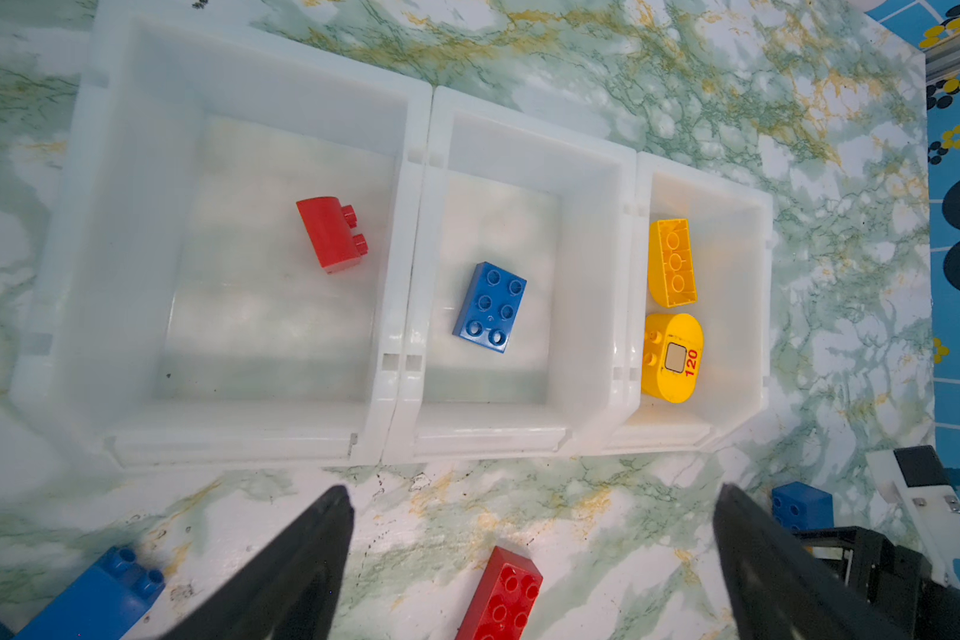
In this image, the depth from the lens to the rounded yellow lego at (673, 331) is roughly 11.6 inches.
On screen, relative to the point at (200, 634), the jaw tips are higher.
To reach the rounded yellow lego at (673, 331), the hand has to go right.
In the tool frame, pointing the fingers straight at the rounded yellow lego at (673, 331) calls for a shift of 4.3 inches to the right and 3.1 inches down.
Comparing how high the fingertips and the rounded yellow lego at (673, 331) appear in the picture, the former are lower.
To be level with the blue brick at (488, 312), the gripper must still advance 6.1 inches.
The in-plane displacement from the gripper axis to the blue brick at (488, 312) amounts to 0.9 inches to the left and 1.7 inches down.
